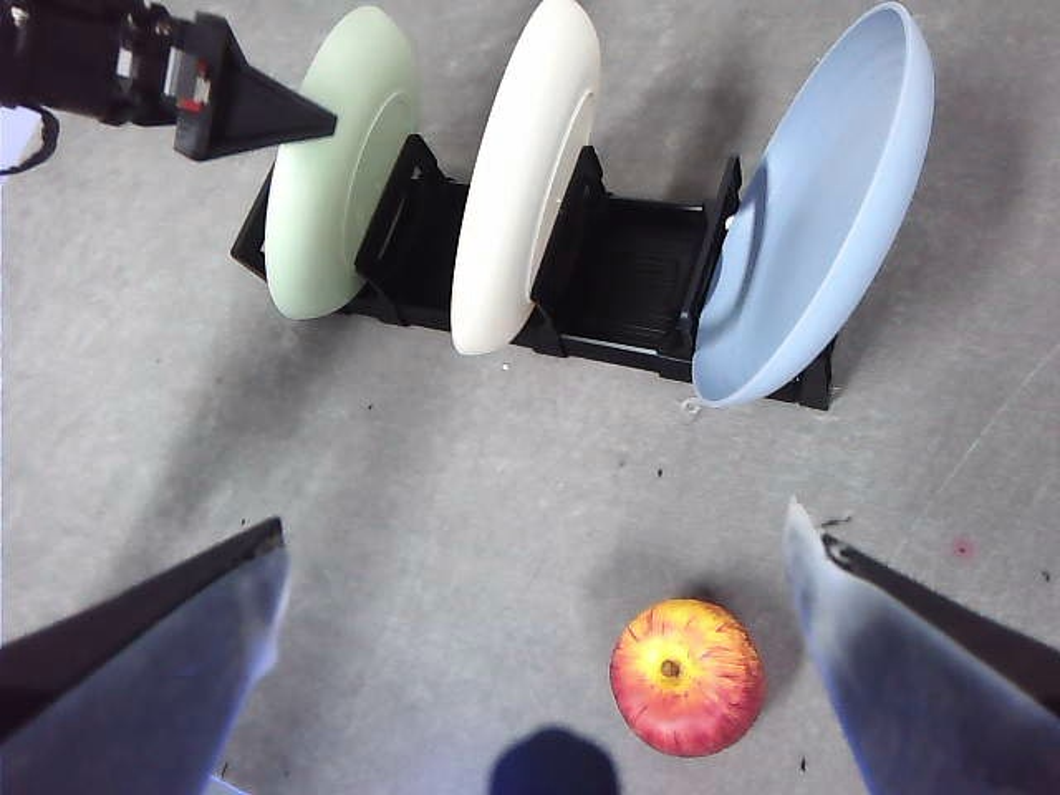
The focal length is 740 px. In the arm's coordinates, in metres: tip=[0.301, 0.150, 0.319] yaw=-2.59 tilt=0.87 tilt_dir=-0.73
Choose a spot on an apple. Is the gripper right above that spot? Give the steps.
Apple: pixel (688, 676)
Spot straight below the gripper: (707, 676)
Gap right in the image ≈ -0.009 m
Gap up in the image ≈ 0.000 m
Image right, in the arm's axes = (cos(yaw), sin(yaw)) = (cos(-2.59), sin(-2.59)) = (-0.852, -0.524)
Image up, in the arm's axes = (-sin(yaw), cos(yaw)) = (0.524, -0.852)
Move = gap right × image right + gap up × image up = -0.009 × (-0.852, -0.524) + 0.000 × (0.524, -0.852) = (0.008, 0.005) m
Target = tip + move = (0.301, 0.150) + (0.008, 0.005) = (0.309, 0.155) m
Length of the move = √(0.008² + 0.005²) = 0.009 m
Lined up (within 0.02 m)? 0.009 < 0.02, so yes
